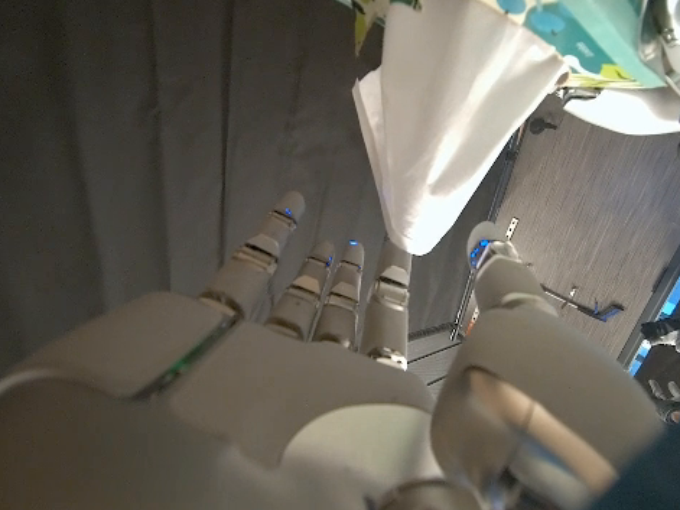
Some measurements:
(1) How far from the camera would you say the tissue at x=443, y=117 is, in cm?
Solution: 11.6 centimeters from the camera.
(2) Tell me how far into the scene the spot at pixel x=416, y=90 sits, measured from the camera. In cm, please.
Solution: I'd estimate 11.9 centimeters.
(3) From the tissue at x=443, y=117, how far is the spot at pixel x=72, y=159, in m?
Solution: Estimated: 0.504 meters.
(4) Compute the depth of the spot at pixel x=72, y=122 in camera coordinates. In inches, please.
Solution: 17.5 inches.
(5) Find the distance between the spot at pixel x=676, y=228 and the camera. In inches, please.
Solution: Estimated at 51.4 inches.
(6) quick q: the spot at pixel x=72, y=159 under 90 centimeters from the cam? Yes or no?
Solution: yes
